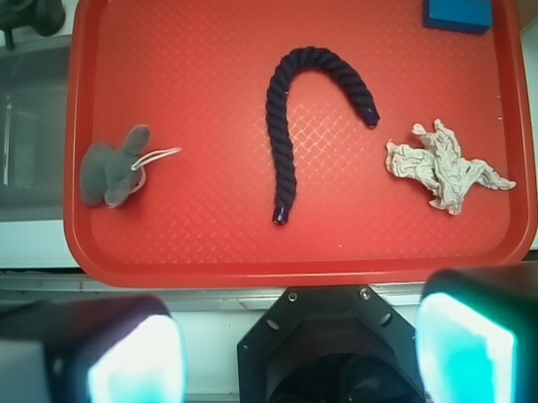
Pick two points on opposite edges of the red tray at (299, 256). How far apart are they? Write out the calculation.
Actual size ≈ 41.2 cm
Opposite edges: (68, 123), (529, 123)
Size in the image = 529 − 68 = 461 px
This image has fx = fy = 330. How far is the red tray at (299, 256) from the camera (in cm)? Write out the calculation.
Depth = focal length × actual size / size in the image = 330 × 41.2 / 461 = 29.5 cm
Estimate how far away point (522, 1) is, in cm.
28.6
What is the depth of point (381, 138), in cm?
29.4
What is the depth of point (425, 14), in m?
0.301
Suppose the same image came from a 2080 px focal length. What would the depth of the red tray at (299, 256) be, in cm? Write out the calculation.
Depth = focal length × actual size / size in the image = 2080 × 41.2 / 461 = 185.9 cm
